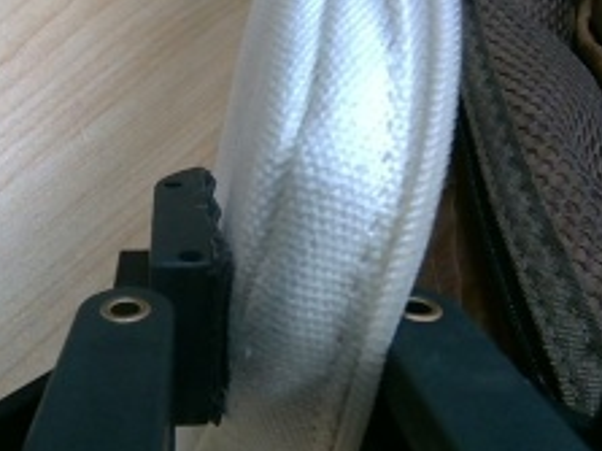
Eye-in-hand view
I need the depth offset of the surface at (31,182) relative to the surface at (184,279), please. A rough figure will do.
The gap is 65mm.

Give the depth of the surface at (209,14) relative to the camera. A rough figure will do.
It's about 225mm away.

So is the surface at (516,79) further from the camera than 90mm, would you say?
yes

